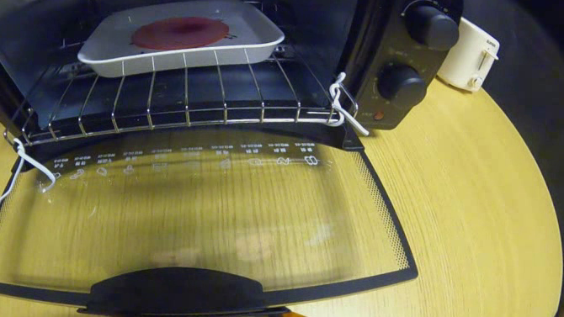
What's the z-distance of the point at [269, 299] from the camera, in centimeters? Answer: 12.3
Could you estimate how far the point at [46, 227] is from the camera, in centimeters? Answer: 12.3
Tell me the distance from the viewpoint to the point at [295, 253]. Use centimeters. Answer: 15.8
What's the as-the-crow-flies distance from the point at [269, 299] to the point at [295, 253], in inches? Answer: 1.6
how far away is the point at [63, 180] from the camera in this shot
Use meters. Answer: 0.152
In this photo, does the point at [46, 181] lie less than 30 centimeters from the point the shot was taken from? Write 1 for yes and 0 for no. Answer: 1
